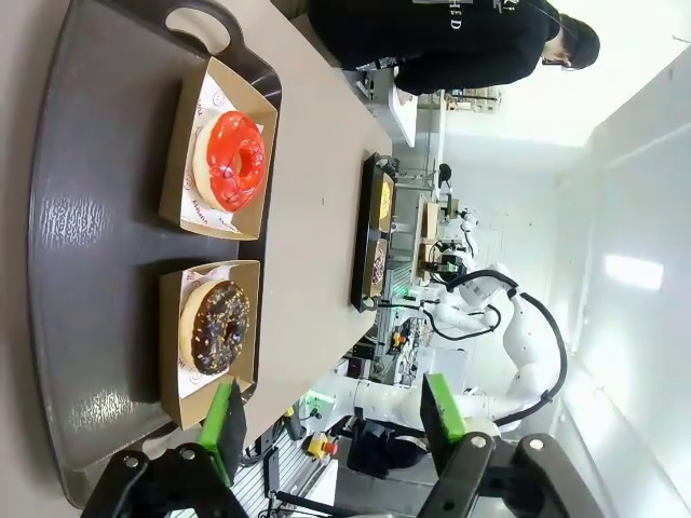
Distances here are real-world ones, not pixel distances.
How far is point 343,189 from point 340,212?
0.047 meters

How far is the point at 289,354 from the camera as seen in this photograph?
61.0 cm

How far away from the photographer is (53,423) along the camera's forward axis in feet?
0.665

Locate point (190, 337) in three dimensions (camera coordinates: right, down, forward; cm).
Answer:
(-13.3, 6.3, 31.4)

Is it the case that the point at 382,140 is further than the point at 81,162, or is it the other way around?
the point at 382,140

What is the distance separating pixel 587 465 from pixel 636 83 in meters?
3.417

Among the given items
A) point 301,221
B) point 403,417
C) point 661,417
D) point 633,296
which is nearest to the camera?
point 301,221

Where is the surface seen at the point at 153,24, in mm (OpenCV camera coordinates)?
(-153, -191, 244)

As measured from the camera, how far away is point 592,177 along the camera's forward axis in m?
3.553

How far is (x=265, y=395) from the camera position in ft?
1.771

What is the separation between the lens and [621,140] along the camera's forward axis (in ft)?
9.468

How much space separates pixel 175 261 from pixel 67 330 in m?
0.124

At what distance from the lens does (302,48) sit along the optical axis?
50.7 cm

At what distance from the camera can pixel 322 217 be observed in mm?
679

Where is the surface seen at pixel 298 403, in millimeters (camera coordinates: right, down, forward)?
(-130, 388, 1034)

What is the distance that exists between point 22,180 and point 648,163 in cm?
354.4

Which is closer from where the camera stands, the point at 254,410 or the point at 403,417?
the point at 254,410

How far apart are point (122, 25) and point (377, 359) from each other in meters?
2.644

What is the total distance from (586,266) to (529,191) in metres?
1.243

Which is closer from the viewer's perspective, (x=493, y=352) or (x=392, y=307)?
(x=392, y=307)

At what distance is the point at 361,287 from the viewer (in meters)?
0.914

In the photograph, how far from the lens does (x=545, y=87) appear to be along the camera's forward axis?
3.801 metres

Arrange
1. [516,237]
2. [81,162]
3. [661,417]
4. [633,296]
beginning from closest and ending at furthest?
[81,162]
[661,417]
[633,296]
[516,237]
